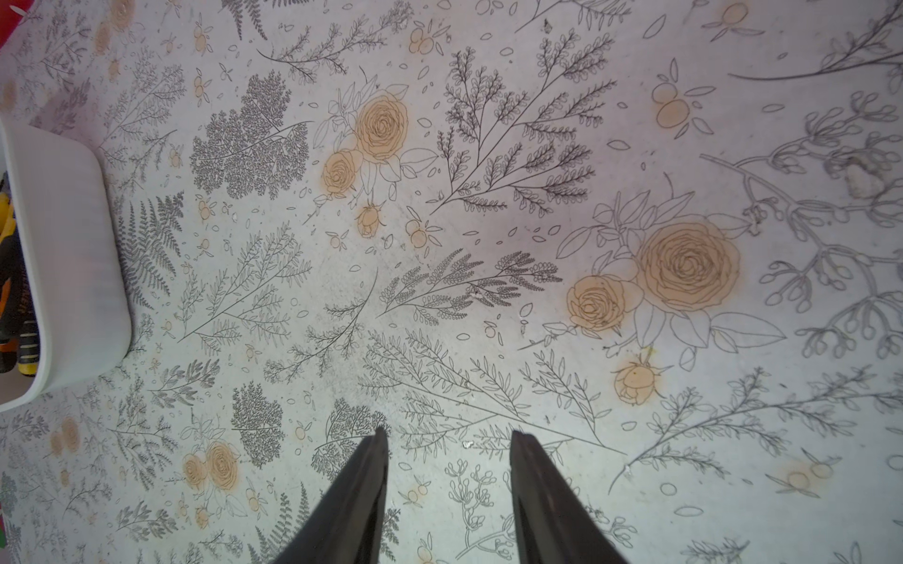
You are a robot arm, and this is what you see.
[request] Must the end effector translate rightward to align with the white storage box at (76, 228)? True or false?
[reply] False.
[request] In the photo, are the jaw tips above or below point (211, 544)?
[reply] Above.
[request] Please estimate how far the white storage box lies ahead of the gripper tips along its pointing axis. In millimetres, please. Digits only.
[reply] 211
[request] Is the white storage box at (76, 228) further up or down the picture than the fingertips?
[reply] Up.
